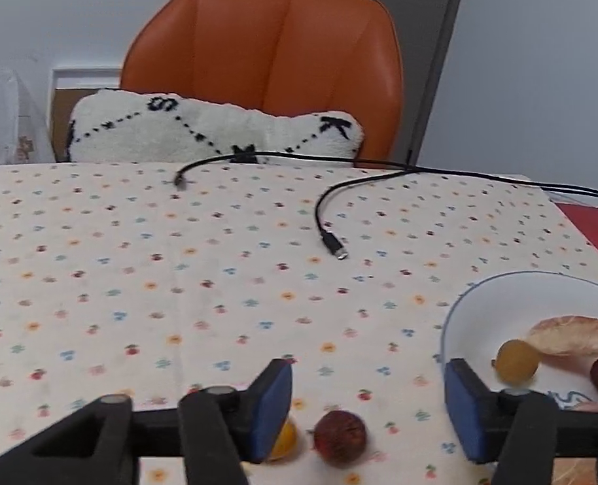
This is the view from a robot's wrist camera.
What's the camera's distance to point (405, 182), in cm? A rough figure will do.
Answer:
49cm.
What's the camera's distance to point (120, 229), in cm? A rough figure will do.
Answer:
35cm.
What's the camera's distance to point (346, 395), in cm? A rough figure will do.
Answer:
25cm.
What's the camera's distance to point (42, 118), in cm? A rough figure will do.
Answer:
142cm.
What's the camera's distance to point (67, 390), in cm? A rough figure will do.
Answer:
23cm.
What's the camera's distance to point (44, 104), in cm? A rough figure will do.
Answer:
148cm.
